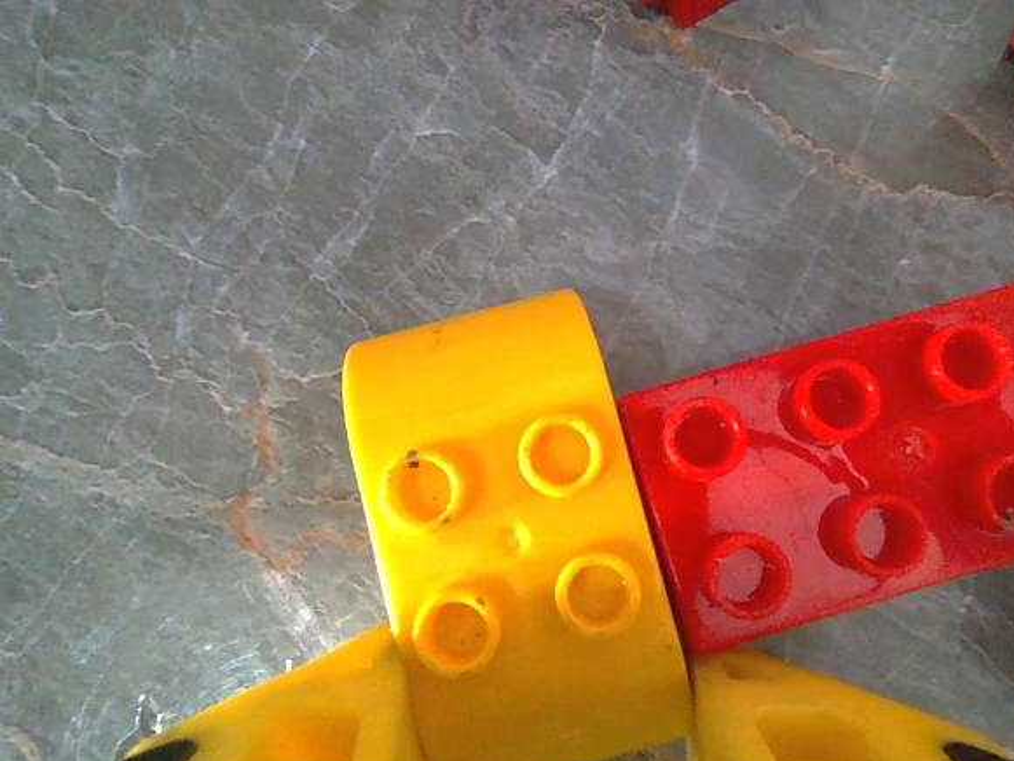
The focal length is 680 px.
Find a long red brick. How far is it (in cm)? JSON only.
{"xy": [873, 472], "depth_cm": 8.0}
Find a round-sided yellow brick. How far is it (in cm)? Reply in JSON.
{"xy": [515, 559], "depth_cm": 7.8}
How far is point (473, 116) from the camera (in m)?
0.107
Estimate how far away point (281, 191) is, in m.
0.106
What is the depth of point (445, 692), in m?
0.077
